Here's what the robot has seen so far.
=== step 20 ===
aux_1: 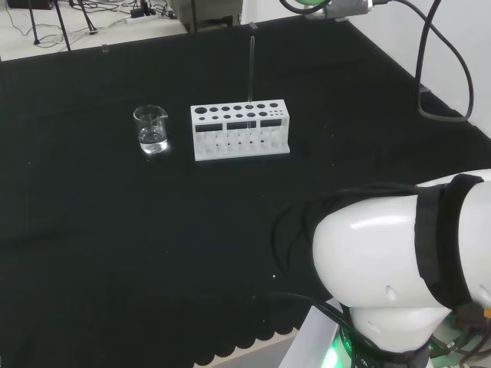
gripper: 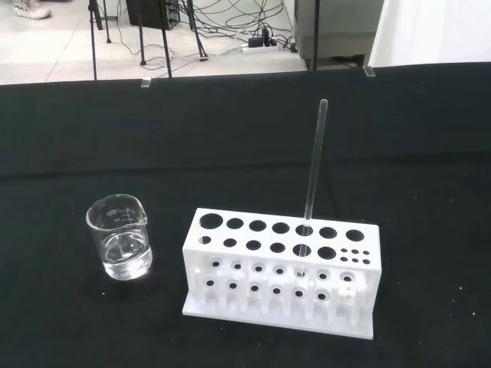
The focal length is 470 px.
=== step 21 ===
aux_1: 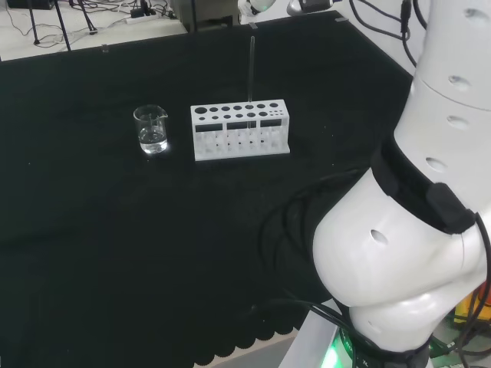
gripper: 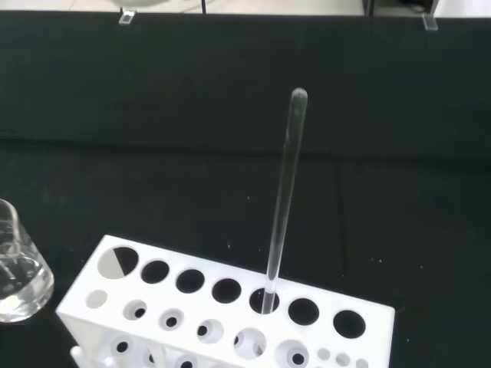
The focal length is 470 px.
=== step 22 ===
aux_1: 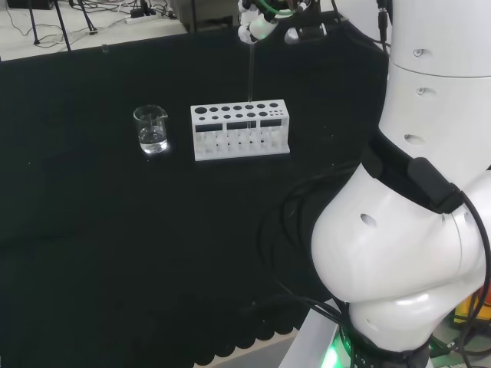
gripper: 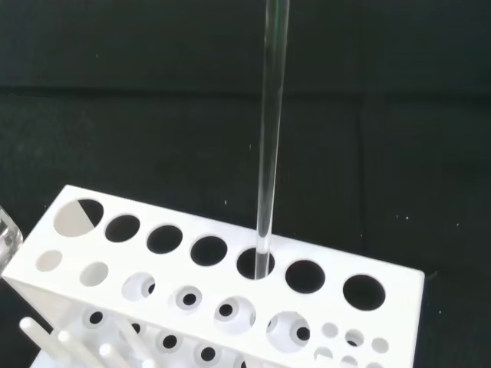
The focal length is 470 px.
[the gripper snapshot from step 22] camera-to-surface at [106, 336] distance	328 millimeters
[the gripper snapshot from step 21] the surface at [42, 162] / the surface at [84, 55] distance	234 millimeters
